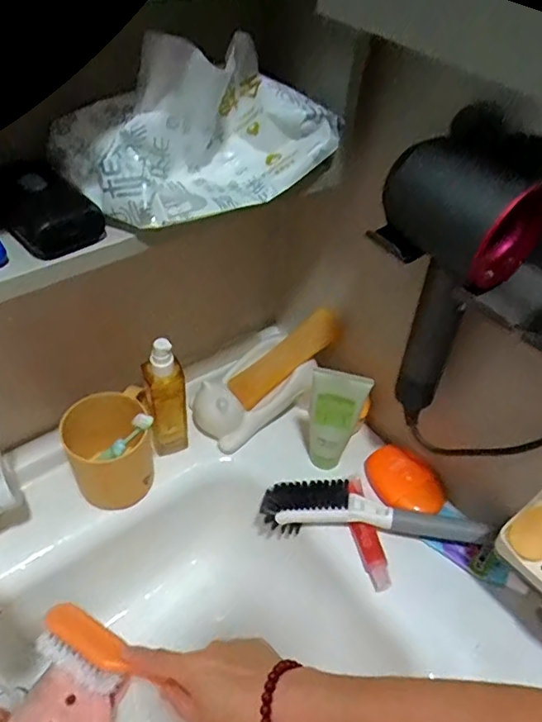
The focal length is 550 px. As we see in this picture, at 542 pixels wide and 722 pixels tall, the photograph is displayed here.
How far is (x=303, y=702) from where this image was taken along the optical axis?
1.267ft

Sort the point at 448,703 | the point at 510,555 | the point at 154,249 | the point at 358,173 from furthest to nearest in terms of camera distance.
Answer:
the point at 154,249 → the point at 358,173 → the point at 510,555 → the point at 448,703

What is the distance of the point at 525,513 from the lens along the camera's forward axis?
0.479 meters

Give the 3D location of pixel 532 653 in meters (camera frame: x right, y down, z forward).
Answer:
(0.239, 0.267, 0.502)

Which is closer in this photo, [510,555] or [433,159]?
[433,159]

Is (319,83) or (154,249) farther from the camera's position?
(154,249)

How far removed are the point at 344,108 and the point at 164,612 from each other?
22.37 inches

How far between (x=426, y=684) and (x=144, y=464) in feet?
1.094

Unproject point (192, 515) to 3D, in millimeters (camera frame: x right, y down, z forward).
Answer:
(-93, 182, 648)

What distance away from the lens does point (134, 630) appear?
63.6cm

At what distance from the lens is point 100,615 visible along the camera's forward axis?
0.631 m

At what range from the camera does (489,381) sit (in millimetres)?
489

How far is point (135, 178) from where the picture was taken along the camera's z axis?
36.0 centimetres

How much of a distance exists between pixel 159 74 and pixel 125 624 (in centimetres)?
57.1

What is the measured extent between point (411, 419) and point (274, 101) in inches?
12.67

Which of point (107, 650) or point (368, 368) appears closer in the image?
point (107, 650)

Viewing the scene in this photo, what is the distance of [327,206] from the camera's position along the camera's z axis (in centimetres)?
61.2

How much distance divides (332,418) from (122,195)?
12.49 inches

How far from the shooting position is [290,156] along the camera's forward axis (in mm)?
436

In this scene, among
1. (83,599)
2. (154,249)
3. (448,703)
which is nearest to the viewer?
(448,703)

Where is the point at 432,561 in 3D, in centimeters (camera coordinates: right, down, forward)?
(16.2, 20.2, 55.3)

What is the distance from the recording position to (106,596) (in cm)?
63.8

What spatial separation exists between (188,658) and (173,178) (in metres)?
0.388
